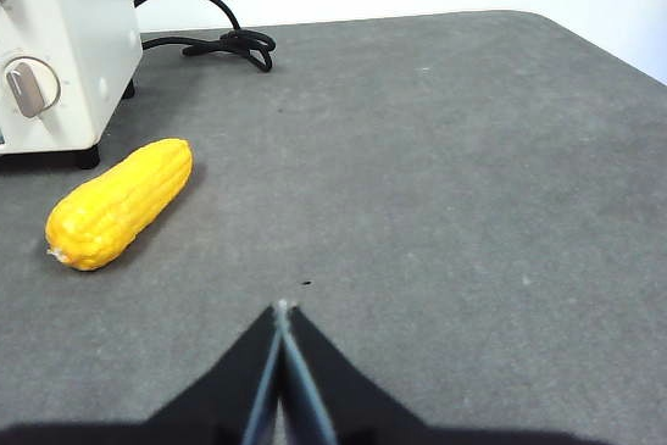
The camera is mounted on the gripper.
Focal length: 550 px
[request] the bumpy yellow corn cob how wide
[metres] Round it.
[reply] Roughly 0.04 metres.
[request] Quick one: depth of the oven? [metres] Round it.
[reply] That's 0.35 metres.
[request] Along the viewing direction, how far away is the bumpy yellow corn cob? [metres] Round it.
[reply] The bumpy yellow corn cob sits about 0.33 metres away.
